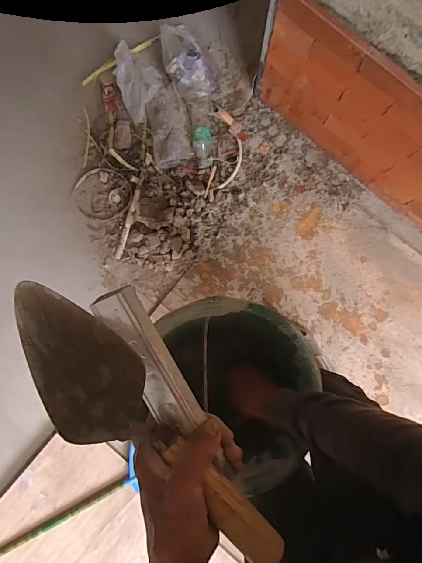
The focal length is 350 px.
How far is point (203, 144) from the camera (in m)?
1.110
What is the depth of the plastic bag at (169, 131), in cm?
112.4
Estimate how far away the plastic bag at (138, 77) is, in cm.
109.8
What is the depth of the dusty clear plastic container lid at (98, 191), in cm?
116.1
